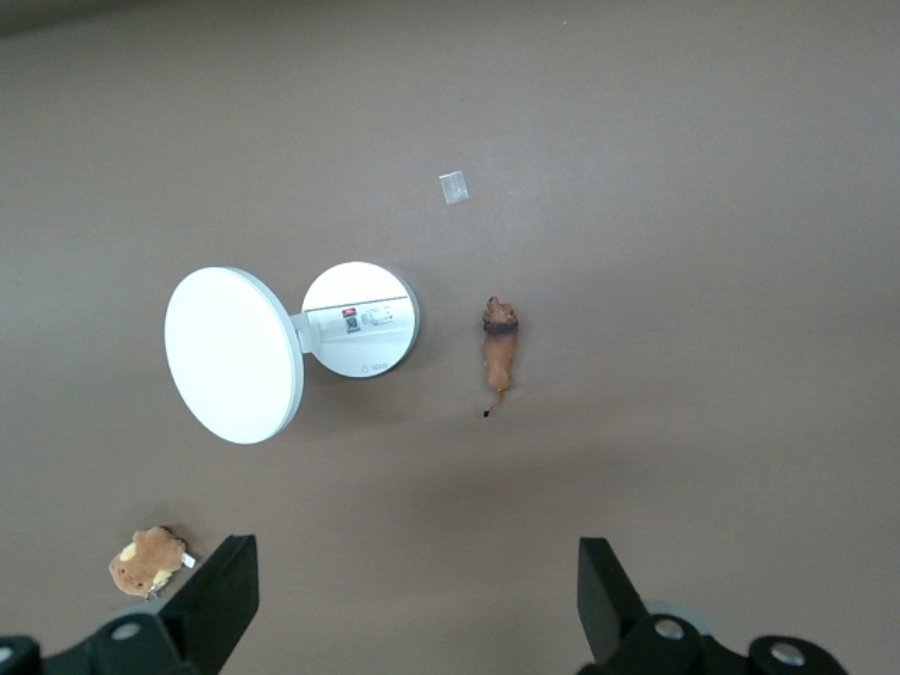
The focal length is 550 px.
Operator: Is the white round-based stand at [235, 345] leftward or rightward of the gripper?
Robot: Left
Operator: How far forward, along the gripper's axis, is the white round-based stand at [235, 345] from the tips of the jaws?
Robot: 18.2 centimetres
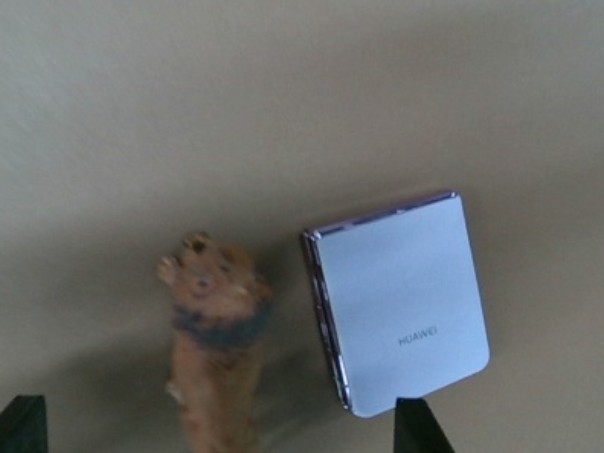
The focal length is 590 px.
Operator: Is the phone at [392, 272] leftward or rightward of the gripper?
Robot: Right
Operator: How far forward, along the gripper's axis, is the phone at [392, 272] from the tips of the jaws?
Robot: 9.6 centimetres
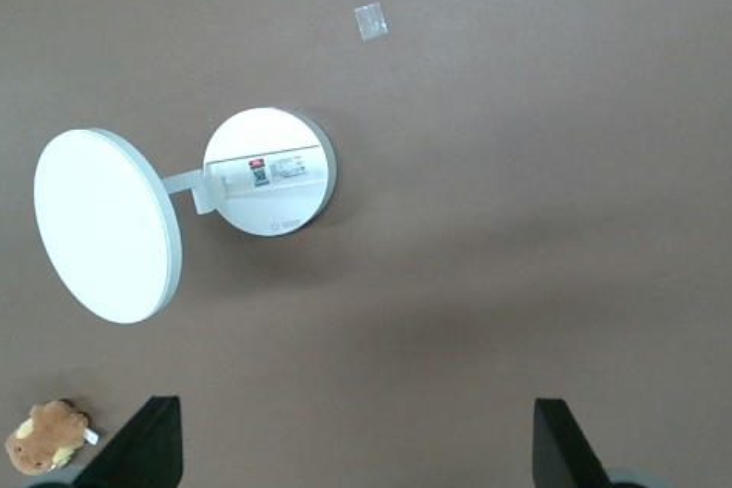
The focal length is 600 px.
Operator: Is the white round-based stand at [105, 218] leftward or rightward of the gripper?
Robot: Left
Operator: How far forward, along the gripper's axis, is the white round-based stand at [105, 218] from the tips of the jaws?
Robot: 17.7 centimetres
